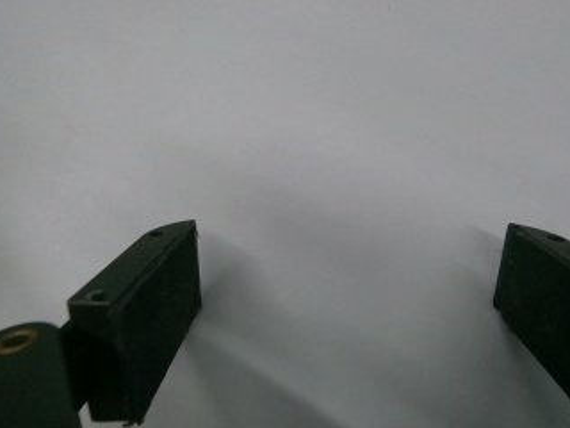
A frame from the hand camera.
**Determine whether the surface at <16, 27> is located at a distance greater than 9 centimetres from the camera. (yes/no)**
yes

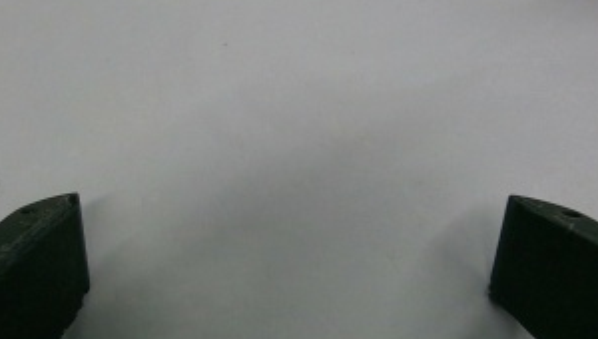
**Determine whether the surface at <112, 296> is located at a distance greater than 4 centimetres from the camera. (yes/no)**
yes

